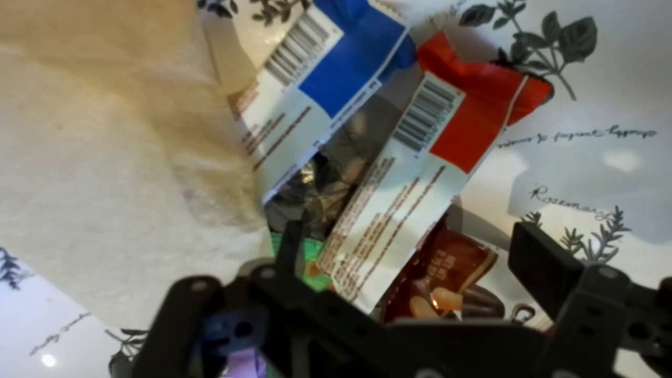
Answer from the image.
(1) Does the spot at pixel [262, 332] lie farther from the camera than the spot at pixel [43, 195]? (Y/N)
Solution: N
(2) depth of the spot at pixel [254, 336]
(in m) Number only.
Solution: 0.116
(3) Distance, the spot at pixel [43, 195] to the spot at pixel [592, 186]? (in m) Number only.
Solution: 0.217
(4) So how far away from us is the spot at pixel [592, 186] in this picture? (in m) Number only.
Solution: 0.152
